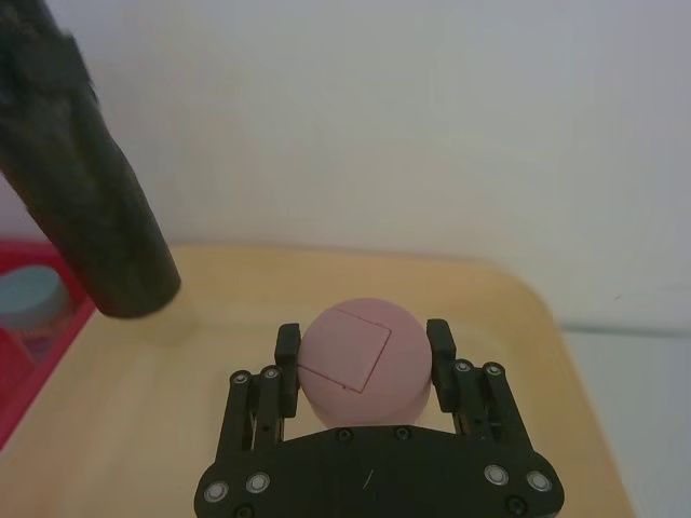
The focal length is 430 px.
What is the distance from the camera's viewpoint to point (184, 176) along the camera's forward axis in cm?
34.6

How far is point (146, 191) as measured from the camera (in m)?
0.362

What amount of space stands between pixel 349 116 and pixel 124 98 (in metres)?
0.165

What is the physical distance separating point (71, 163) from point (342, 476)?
0.153 meters

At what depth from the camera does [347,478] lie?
103 millimetres

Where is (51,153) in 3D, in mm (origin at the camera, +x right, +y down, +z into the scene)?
(-112, -40, 159)

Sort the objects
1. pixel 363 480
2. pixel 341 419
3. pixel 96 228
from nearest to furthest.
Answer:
pixel 363 480
pixel 341 419
pixel 96 228

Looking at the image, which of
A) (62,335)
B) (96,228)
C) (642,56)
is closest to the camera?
(96,228)

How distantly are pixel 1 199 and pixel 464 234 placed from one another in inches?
16.16

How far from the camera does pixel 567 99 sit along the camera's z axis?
271 mm

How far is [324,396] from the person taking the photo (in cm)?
15.3

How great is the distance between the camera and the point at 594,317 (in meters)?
0.429

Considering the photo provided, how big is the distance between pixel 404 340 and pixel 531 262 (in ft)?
0.866

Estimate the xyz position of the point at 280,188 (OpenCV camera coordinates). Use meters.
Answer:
(-0.054, -0.057, 0.343)

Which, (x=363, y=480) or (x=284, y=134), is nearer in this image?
(x=363, y=480)

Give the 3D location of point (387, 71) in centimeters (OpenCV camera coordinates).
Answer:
(2.6, -12.2, 27.4)

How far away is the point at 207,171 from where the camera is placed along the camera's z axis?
13.37 inches

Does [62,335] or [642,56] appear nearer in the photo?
[642,56]

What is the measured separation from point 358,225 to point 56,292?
0.242 metres

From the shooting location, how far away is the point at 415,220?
0.352 metres

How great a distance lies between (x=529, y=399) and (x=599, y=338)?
14.8 centimetres

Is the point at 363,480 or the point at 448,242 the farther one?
the point at 448,242

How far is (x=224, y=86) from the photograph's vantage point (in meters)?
0.293
